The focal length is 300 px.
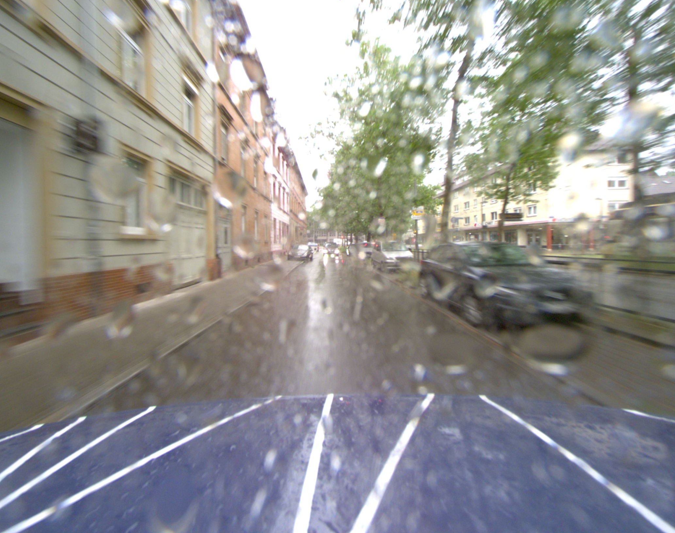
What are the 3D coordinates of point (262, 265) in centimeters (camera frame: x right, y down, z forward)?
(-489, -9, 1910)

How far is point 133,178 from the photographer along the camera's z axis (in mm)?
6984

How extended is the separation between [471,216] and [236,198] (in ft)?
159

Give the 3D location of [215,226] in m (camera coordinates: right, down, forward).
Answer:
(-4.80, -1.60, 11.44)

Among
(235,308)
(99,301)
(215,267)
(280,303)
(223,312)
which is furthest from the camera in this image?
(215,267)

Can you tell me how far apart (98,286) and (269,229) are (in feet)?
56.4

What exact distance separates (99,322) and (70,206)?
2.18 metres

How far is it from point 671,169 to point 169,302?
59.2 feet

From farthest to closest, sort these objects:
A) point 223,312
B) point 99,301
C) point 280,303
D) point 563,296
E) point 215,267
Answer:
point 215,267 > point 280,303 > point 223,312 > point 99,301 > point 563,296

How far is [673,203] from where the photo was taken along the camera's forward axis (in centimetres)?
1330

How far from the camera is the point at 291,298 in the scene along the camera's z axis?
942 cm

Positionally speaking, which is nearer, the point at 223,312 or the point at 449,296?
the point at 449,296

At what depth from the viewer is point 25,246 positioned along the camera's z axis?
4474mm

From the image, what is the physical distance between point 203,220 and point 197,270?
74.7 inches

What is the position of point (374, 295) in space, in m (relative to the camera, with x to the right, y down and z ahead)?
(1.14, 0.88, 9.50)

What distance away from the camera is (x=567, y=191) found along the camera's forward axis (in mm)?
34204

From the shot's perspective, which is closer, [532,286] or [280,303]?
[532,286]

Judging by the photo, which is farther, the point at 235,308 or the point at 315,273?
the point at 315,273

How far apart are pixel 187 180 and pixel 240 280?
469cm

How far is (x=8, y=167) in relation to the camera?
4.34 m

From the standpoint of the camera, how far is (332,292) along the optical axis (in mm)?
10343

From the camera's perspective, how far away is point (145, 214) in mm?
7156

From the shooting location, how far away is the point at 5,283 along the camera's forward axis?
4.50 meters
